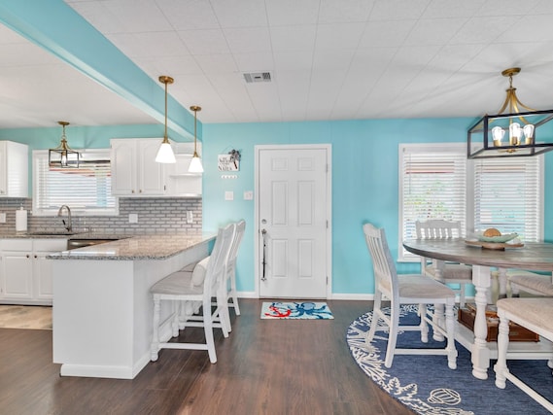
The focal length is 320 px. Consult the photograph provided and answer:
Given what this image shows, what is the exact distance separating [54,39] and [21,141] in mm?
3503

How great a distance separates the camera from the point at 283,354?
8.49ft

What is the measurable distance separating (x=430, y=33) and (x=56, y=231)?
15.5 ft

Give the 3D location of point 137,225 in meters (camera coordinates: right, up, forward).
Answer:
(-1.87, -0.25, 4.23)

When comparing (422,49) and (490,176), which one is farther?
(490,176)

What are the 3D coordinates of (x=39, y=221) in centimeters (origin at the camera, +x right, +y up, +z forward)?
(-324, -19, 427)

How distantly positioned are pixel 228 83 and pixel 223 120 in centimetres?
119

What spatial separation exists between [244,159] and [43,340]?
111 inches

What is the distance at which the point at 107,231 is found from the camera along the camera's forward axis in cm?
423

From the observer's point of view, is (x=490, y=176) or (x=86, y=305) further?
(x=490, y=176)

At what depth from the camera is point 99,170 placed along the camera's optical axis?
4286mm

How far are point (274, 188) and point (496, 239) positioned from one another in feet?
7.99

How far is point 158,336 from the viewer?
2.50 meters

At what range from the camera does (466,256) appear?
2157 mm

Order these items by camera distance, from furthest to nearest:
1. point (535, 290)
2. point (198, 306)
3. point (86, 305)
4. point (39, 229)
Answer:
1. point (39, 229)
2. point (198, 306)
3. point (535, 290)
4. point (86, 305)

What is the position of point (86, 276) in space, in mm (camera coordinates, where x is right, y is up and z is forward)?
(-1347, -488, 2215)

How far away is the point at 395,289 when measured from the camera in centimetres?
233

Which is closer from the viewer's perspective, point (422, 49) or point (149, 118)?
point (422, 49)

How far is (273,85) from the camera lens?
9.52ft

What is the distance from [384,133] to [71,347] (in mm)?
3871

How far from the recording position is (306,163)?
4.10m

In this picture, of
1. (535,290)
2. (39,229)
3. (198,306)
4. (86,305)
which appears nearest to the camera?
(86,305)

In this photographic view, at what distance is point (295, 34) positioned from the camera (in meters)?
2.06
